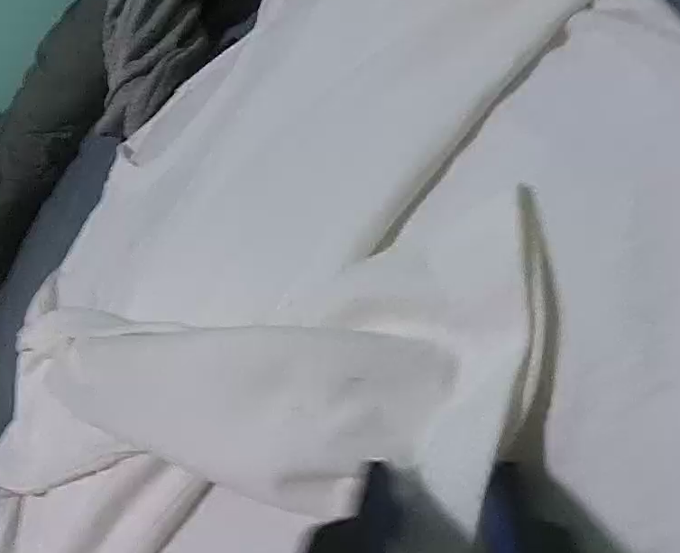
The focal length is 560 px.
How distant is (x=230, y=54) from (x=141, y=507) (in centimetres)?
33.2

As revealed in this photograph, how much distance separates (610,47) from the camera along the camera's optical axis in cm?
13.5

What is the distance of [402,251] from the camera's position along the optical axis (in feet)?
0.501

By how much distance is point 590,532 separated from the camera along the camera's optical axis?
87 mm

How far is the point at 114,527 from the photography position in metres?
0.220

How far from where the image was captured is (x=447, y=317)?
131 millimetres

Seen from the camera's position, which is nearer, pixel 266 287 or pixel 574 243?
pixel 574 243

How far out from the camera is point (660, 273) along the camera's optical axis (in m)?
0.099

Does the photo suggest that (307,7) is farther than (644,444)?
Yes

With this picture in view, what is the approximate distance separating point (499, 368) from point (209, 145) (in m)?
0.258

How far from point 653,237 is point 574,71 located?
0.063 metres

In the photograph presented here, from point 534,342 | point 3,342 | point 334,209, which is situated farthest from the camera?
point 3,342

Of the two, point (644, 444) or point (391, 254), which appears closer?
point (644, 444)

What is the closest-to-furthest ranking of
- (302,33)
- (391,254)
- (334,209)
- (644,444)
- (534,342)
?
1. (644,444)
2. (534,342)
3. (391,254)
4. (334,209)
5. (302,33)

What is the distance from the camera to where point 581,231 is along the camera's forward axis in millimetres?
118

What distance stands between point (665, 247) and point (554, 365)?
0.035 meters

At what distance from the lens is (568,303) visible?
0.367ft

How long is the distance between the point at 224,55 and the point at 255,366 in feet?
1.091

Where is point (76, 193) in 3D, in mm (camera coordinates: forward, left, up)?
(737, 386, 127)

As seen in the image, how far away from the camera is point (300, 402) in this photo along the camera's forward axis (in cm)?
14.7

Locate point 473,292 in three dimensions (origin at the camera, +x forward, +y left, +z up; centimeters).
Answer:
(12.8, -3.1, -0.4)

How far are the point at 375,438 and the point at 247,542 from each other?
6.1cm

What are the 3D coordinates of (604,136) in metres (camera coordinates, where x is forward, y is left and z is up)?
(0.124, -0.064, 0.036)
